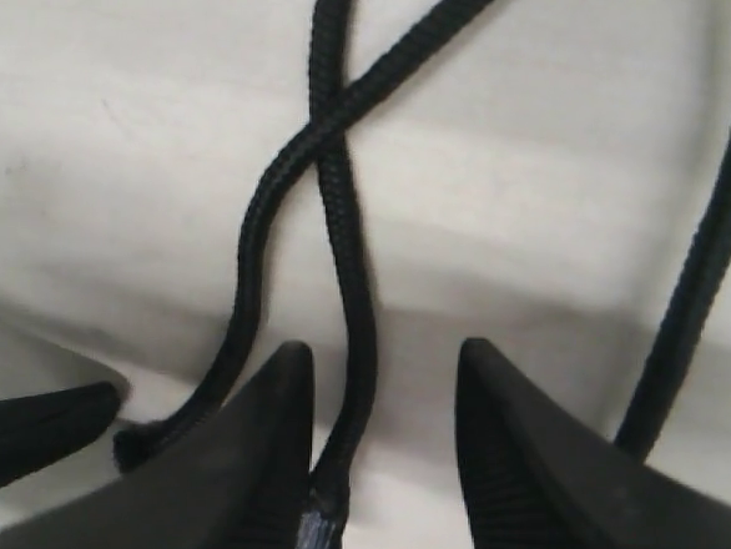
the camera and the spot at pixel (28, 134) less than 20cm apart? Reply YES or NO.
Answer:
YES.
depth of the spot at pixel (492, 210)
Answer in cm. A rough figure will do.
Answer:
It's roughly 12cm from the lens.
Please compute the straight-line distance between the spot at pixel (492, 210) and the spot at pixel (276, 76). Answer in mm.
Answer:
53mm
